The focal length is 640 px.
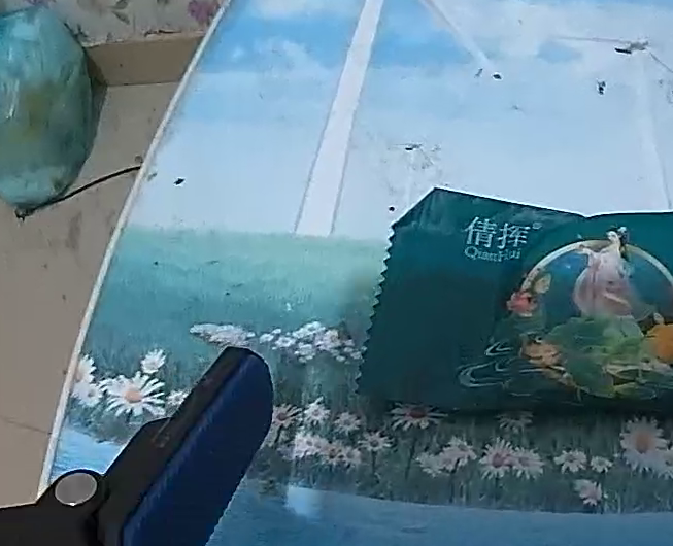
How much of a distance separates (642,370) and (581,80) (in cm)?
9.4

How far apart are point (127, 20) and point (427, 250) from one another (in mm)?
941

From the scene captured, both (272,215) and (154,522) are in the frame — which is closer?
(154,522)

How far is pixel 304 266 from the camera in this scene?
6.12 inches

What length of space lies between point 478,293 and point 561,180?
43 mm

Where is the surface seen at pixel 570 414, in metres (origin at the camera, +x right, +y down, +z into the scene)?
(0.047, 0.031, 0.124)

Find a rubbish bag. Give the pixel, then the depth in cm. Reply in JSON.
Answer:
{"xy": [8, 102], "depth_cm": 80.1}

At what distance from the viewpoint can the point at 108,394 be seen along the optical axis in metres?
0.149

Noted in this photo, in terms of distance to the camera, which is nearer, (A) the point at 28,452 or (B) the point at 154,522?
(B) the point at 154,522

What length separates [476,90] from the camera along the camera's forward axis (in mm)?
174

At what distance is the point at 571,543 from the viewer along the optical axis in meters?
0.111

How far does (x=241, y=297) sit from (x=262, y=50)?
0.090 metres

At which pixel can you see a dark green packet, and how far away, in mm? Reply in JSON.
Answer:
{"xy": [572, 309], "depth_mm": 125}

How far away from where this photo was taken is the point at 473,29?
0.187 m

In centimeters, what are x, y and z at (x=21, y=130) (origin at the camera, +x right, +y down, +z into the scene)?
(-47.6, -18.0, 83.3)

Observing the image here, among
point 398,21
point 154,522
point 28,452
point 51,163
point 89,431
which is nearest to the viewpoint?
point 154,522

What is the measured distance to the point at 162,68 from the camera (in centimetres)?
99.0

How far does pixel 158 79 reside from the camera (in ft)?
3.332

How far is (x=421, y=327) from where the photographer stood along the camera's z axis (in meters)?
0.134
